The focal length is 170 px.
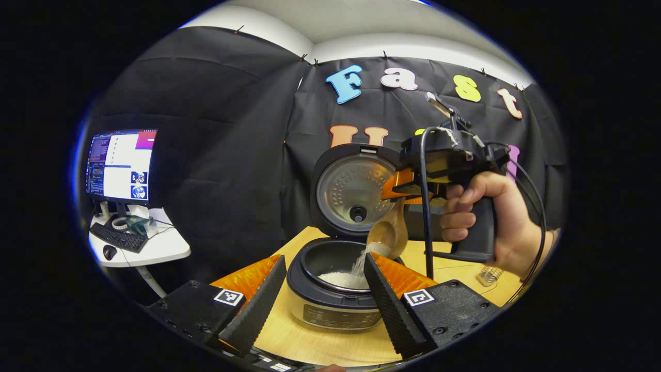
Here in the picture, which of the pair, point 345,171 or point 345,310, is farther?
point 345,171

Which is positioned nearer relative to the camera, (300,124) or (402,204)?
(402,204)

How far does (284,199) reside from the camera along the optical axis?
0.903 m

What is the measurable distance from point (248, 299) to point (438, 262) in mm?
671

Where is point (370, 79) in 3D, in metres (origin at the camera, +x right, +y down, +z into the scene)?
(0.245, -0.748, 0.770)

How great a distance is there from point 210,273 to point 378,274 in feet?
3.230

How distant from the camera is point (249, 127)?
737 mm

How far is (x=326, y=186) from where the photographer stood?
33.2cm

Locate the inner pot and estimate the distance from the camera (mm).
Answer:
[340,279], 303 mm

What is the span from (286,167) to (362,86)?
712mm

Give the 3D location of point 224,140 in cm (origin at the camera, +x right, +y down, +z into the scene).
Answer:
(-51.2, -26.4, 65.4)

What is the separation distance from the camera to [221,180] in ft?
2.212

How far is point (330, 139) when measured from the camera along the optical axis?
0.838m

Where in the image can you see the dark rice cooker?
[330,310]

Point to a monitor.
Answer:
(121, 165)

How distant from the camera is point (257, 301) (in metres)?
0.065

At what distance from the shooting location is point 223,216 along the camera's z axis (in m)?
0.693

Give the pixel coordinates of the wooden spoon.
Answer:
(389, 232)

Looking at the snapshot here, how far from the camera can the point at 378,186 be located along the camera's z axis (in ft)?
1.055

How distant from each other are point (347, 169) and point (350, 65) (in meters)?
1.036

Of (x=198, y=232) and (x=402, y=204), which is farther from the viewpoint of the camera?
(x=198, y=232)
